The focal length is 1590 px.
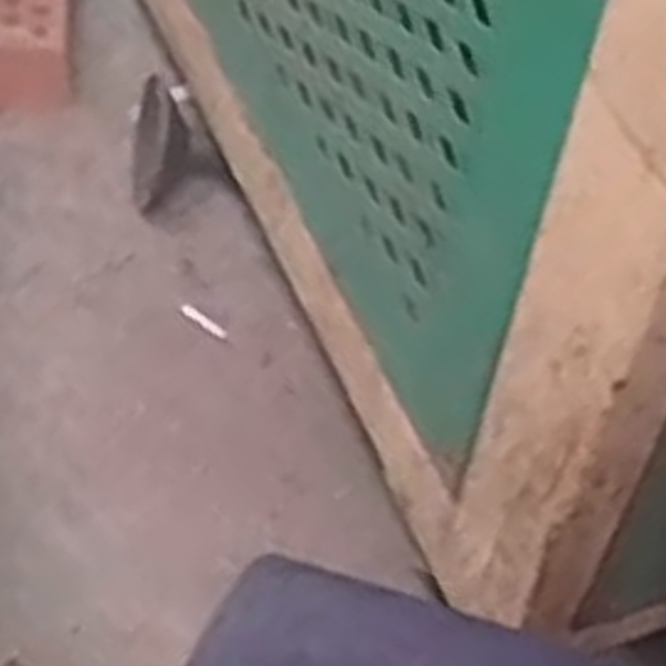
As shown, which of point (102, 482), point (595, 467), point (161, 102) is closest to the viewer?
point (595, 467)

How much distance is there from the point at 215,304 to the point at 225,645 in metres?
0.98

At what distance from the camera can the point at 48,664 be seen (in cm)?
126.3

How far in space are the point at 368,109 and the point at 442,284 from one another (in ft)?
0.44

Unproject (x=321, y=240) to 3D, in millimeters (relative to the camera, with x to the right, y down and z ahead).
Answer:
(-9, -71, 1220)

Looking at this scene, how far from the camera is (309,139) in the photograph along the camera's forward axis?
118.7 centimetres

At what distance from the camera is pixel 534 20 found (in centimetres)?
82.3

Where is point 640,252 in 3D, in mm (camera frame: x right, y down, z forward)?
(151, -40, 792)

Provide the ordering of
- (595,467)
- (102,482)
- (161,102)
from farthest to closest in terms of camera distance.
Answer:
(161,102)
(102,482)
(595,467)

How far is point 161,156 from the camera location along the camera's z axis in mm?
1525

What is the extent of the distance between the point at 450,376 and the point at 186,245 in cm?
50.6

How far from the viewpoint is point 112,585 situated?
51.39 inches

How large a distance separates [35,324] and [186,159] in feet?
0.71

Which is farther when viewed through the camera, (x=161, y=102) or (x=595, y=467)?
(x=161, y=102)

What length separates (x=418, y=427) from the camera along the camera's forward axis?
1.15 metres

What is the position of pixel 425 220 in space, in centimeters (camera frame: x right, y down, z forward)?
(6.0, -7.3, 103.4)

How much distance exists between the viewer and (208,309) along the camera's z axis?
1468 mm

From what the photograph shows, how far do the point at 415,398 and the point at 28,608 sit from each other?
0.38 m

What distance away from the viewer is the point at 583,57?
0.79 meters

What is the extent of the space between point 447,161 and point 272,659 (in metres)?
0.54

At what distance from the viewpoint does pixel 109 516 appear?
134.0cm
